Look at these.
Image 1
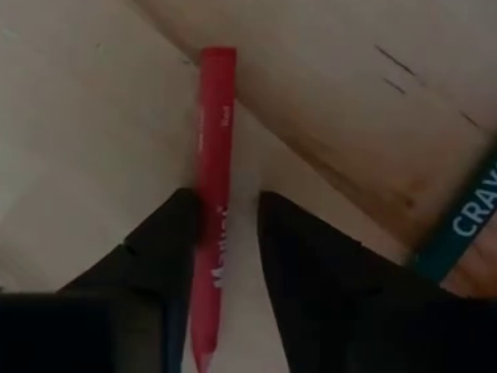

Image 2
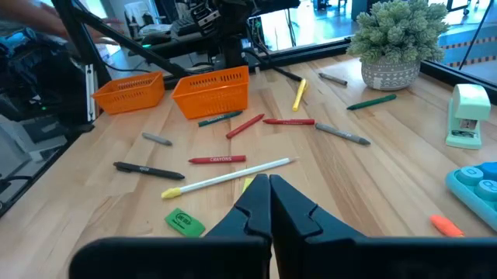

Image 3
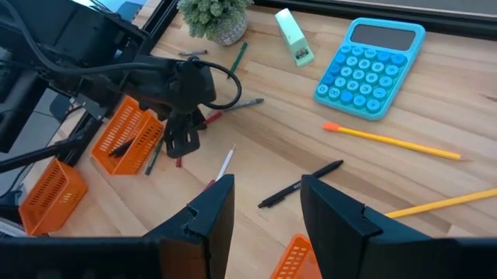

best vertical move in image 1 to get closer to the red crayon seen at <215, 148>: up
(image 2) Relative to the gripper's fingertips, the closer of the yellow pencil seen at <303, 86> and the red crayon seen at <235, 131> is the red crayon.
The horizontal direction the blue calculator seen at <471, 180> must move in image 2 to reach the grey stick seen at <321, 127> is left.
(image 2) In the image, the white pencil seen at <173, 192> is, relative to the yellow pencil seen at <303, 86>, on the left.
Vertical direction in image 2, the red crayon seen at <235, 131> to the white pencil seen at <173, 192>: down.
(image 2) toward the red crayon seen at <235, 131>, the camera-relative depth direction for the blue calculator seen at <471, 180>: farther
